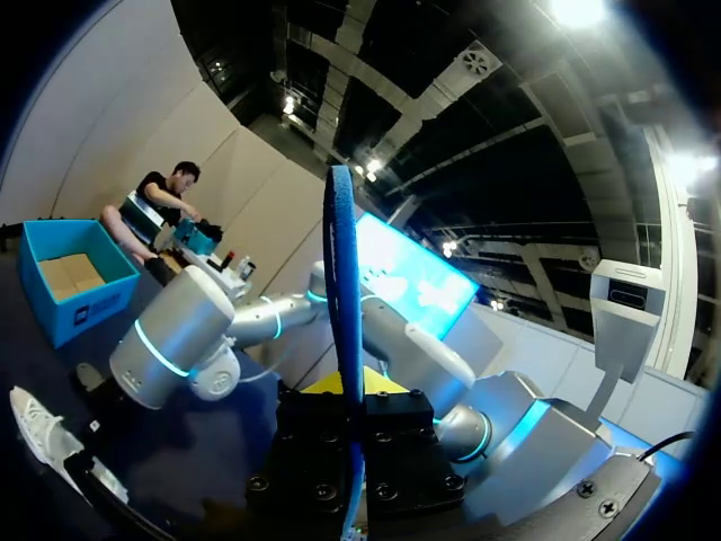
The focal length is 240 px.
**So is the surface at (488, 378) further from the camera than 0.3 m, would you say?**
yes

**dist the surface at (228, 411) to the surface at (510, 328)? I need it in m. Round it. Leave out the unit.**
2.7

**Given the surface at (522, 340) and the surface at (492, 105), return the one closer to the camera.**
surface at (522, 340)

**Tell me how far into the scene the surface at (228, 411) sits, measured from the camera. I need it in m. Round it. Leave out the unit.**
0.6

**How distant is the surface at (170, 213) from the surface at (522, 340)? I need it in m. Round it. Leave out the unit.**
3.4

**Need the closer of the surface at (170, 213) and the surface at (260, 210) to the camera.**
surface at (170, 213)

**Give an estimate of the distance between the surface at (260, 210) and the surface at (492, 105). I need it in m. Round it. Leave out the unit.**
3.4

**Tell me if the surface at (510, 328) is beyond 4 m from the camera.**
no

